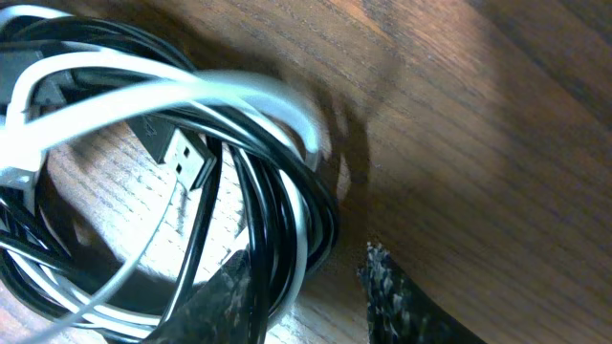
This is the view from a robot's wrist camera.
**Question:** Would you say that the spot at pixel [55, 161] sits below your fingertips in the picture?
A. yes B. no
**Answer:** B

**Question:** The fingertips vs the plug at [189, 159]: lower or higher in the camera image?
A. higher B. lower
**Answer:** B

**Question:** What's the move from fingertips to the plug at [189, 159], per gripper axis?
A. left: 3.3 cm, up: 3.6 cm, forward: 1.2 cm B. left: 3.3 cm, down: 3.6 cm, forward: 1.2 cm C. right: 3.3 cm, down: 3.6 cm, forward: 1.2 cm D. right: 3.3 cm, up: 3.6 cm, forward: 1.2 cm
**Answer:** A

